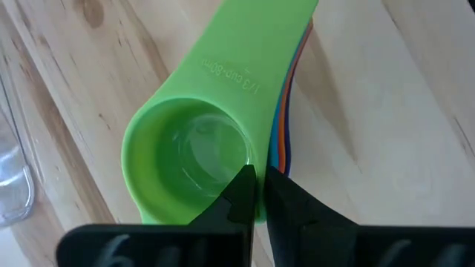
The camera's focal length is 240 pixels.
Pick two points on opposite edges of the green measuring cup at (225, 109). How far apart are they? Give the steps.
True size ≈ 4.8 cm
Edges: (158, 90), (271, 123)
Size in pixels = √((271 - 158)² + (123 - 90)²) = 118 px
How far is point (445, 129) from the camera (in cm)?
17.6
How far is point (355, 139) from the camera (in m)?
0.181
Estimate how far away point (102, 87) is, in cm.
19.6
